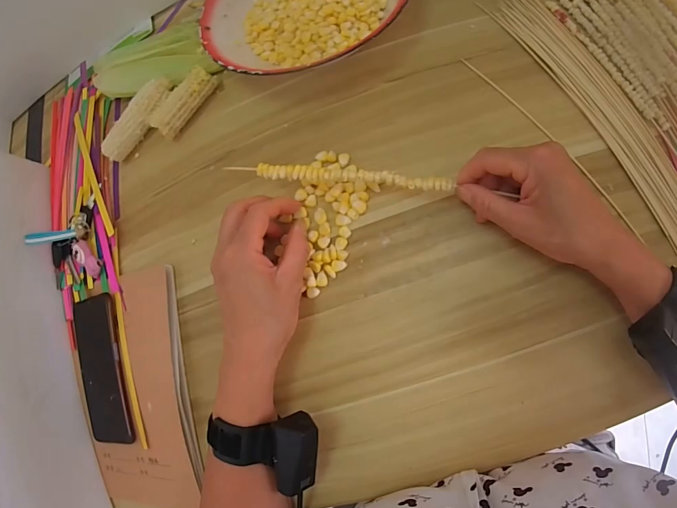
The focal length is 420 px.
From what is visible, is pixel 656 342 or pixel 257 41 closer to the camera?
pixel 656 342

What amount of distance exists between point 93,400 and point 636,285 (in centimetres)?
52.7

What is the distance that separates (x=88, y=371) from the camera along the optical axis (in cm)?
40.0

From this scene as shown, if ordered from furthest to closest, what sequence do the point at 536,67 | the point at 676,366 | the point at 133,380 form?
the point at 133,380 > the point at 536,67 > the point at 676,366

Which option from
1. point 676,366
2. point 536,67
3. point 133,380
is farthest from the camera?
point 133,380

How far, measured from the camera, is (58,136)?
1.474ft

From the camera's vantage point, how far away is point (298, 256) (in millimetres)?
335

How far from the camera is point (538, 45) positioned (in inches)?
13.28

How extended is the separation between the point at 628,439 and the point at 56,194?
4.207 ft

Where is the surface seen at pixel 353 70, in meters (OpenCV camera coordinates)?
(0.012, -0.177, 0.378)

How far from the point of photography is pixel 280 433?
0.299 m

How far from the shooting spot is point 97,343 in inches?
15.60

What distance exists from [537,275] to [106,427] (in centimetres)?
45.6

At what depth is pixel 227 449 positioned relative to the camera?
302 mm

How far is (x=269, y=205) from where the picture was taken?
0.338 m

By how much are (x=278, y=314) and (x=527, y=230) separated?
0.190 m

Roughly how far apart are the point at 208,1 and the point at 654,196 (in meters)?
0.470

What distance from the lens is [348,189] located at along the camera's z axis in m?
0.360

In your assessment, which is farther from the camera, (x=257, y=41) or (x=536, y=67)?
(x=257, y=41)

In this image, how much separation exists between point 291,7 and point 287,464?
42.7cm

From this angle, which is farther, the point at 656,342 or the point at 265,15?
the point at 265,15

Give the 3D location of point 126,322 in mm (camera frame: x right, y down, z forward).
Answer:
(-221, 65, 394)

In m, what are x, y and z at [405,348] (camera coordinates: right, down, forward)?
(0.054, 0.076, 0.332)
